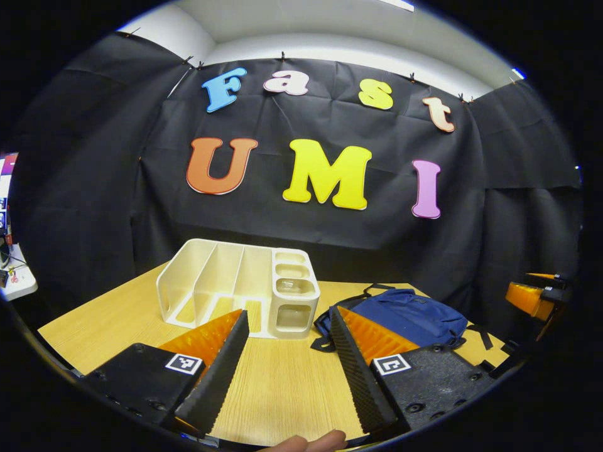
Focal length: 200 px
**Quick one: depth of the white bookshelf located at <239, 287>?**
51.9 centimetres

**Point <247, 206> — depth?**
74.4 centimetres

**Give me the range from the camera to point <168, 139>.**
66.8 centimetres

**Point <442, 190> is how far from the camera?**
73.1 centimetres

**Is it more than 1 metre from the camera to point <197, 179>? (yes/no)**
No

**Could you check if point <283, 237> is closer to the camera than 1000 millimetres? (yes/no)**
Yes

